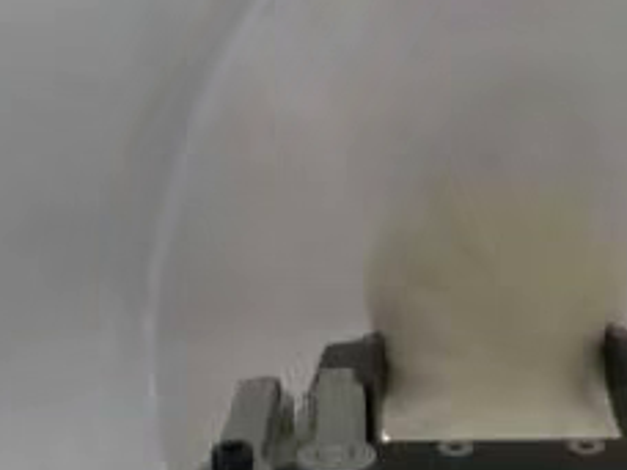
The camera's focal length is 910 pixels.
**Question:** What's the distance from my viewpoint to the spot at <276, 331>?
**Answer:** 0.249 m

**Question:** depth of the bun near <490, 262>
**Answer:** 0.257 m

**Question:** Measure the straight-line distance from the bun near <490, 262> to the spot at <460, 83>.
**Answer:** 0.052 m

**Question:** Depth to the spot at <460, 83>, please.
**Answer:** 0.245 m

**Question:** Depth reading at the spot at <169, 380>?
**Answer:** 0.244 m

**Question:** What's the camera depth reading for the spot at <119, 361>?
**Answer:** 0.260 m

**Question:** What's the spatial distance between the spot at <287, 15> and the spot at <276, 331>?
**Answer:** 0.083 m

